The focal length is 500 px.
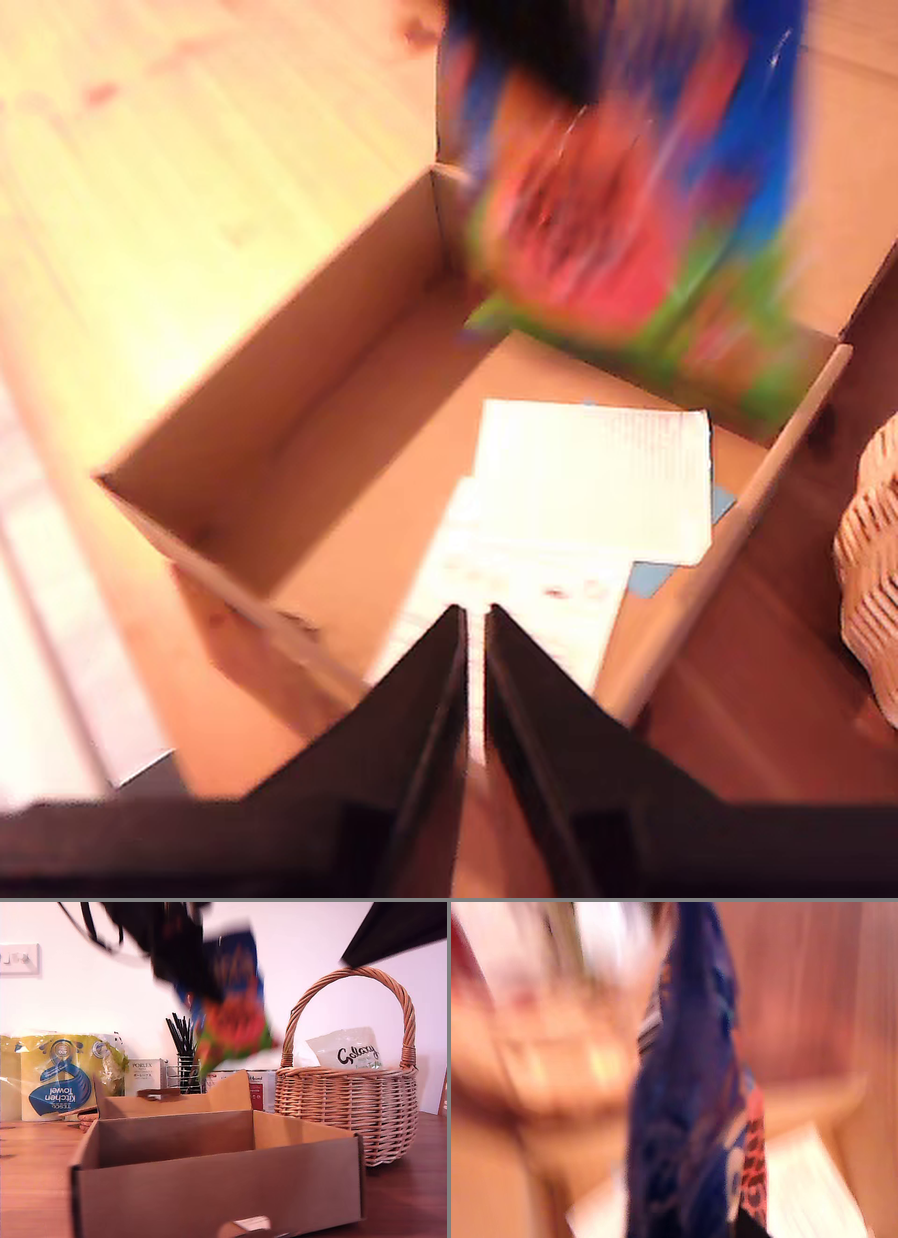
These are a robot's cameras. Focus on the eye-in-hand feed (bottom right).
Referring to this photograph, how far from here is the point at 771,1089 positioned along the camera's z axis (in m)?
0.34

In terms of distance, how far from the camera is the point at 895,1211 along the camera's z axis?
12.42 inches

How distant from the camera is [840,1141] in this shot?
12.97 inches

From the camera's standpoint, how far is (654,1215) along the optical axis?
0.07 metres

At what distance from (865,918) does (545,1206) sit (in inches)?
12.51

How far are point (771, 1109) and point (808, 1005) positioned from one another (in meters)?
0.09

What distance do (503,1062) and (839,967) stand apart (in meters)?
0.25

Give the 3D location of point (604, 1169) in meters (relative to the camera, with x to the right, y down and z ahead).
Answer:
(-0.044, 0.062, 0.311)

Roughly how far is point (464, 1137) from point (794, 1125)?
21.2cm

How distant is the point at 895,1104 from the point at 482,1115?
277 millimetres

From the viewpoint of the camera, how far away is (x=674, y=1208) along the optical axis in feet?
0.24

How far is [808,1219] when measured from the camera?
30.9 cm

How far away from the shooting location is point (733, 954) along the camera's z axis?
1.227 feet

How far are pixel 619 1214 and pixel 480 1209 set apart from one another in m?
0.08

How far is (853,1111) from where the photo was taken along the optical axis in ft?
1.11

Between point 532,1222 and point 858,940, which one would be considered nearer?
point 532,1222

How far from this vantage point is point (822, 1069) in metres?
0.35

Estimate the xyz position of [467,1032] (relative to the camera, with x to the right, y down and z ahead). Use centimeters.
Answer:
(-10.7, -1.9, 26.5)

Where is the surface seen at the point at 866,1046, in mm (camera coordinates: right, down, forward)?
(138, -17, 356)
